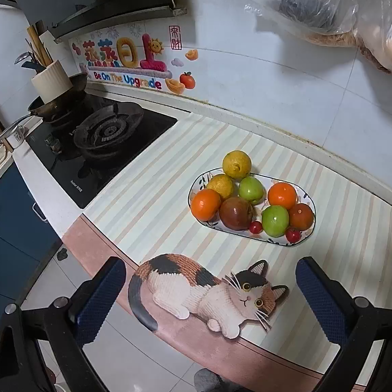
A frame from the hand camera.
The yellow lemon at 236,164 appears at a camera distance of 417 millimetres.
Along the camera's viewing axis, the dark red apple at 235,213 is 373 millimetres out.
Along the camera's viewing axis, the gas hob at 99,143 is 596 millimetres out.
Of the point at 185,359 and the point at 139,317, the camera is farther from the point at 185,359.
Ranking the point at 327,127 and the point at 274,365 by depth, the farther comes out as the point at 327,127.
